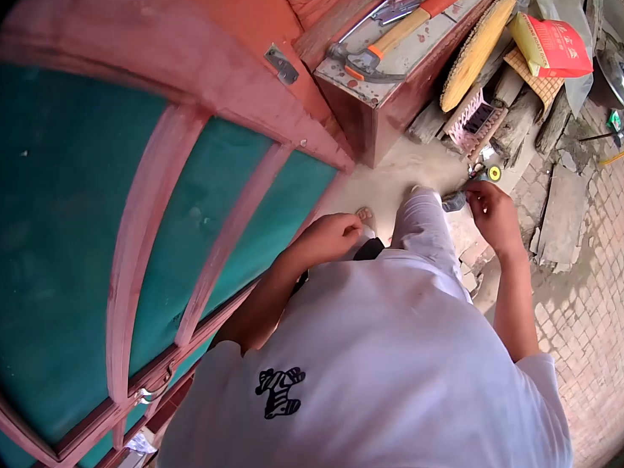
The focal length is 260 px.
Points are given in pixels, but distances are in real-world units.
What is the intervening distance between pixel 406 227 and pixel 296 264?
399mm

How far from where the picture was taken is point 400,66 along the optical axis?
29.9 cm

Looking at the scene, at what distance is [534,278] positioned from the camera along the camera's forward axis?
1551 mm

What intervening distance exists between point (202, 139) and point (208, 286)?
1185 mm

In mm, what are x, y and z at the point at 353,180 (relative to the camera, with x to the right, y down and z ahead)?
(208, -273, 1294)

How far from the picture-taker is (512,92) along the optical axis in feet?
2.637

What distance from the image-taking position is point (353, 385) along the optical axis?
0.511 feet

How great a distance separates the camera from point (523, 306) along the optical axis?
28.4cm

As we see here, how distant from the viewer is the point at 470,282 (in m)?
1.465

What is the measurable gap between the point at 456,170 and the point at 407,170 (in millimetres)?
293

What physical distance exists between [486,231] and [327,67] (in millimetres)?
340

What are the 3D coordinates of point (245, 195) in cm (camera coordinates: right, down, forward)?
(-10.2, -5.9, 38.6)

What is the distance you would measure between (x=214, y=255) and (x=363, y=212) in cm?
101.4

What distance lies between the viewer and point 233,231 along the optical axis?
411mm

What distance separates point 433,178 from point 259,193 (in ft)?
3.749

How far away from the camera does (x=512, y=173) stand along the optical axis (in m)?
1.174

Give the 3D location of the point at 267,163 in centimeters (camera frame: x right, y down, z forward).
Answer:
(-6.6, -10.4, 36.9)

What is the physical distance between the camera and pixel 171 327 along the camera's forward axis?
1.497ft
